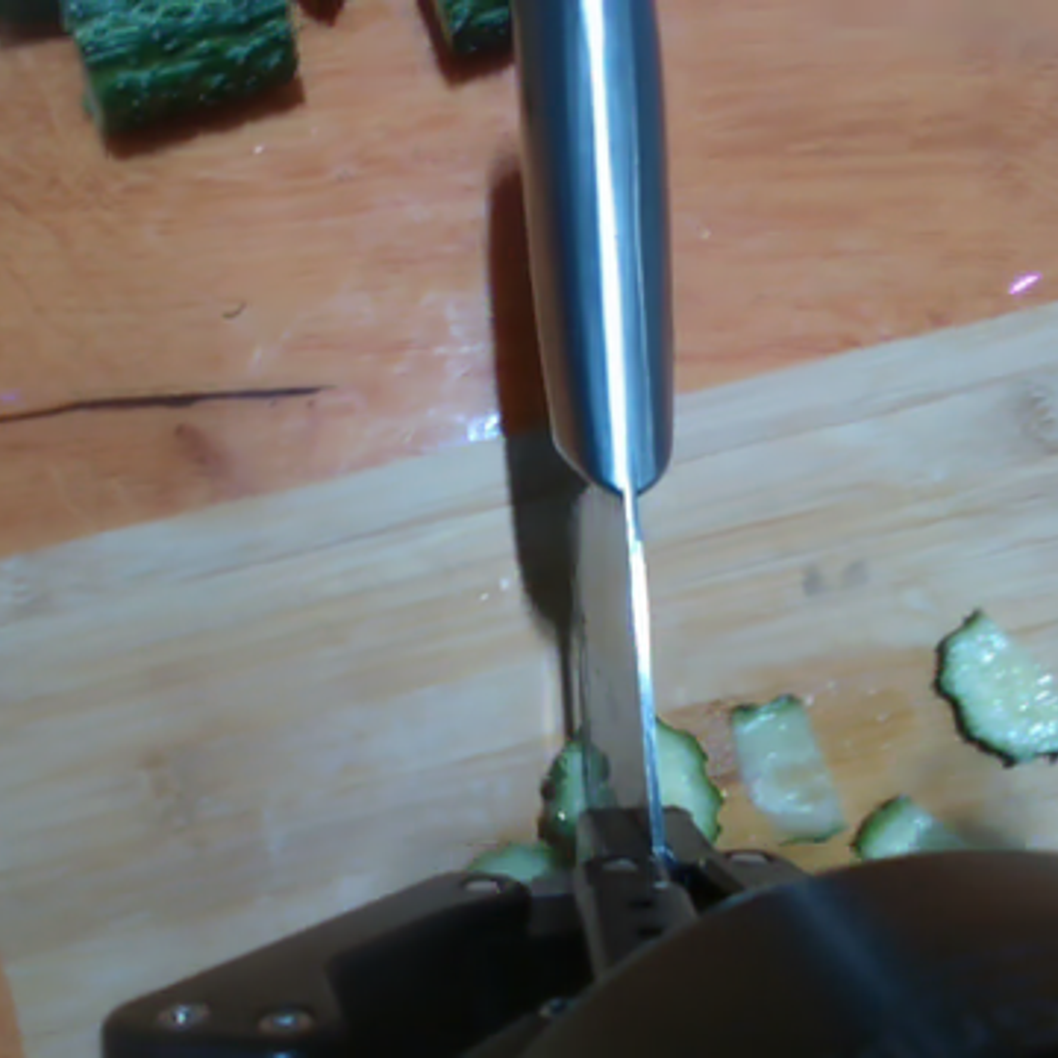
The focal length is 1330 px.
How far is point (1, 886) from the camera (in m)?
0.311
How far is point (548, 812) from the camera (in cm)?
30.5
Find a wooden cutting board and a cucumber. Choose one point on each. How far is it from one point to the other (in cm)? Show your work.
Wooden cutting board: at (245, 686), depth ≈ 31.4 cm
Cucumber: at (1021, 718), depth ≈ 29.9 cm
Offset across the image ≈ 17.6 cm
Depth offset = 31.4 − 29.9 = 1.5 cm
Straight-line distance = √(offset across the image² + depth offset²) = √(17.6² + 1.5²) = 17.7 cm
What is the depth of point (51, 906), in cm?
31.0
